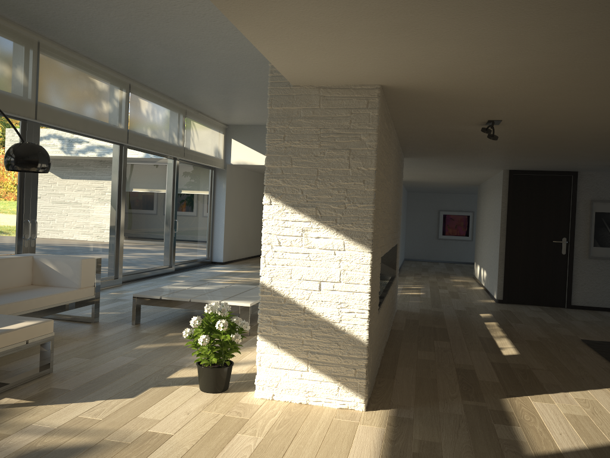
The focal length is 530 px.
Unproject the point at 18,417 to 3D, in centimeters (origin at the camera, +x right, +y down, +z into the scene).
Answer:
(-155, 105, 286)

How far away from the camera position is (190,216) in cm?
1056

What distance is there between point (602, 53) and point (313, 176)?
1.62 m

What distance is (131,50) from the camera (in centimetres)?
639

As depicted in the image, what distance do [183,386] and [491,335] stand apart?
3402 mm

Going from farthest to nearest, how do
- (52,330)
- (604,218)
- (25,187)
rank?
(604,218) → (25,187) → (52,330)

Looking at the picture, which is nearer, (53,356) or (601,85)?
(601,85)

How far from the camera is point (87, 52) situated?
655cm

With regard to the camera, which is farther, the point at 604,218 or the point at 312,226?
the point at 604,218

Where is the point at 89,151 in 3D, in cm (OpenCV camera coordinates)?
(-287, -94, 703)

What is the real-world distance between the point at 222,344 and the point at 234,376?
486 mm

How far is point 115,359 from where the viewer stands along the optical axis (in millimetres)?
4006

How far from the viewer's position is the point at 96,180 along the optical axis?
7209 millimetres

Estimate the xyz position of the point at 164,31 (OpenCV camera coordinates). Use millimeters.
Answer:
(-1496, -2033, 5632)

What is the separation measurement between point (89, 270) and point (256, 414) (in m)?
2.80

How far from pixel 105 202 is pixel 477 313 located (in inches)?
207

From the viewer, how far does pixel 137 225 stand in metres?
8.45

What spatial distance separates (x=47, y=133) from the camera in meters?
6.24

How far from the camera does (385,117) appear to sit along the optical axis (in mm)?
3590

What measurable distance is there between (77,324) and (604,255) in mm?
6832

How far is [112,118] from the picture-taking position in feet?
24.2

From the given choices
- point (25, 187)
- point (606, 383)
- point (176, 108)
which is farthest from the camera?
point (176, 108)

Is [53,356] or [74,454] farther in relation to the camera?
[53,356]
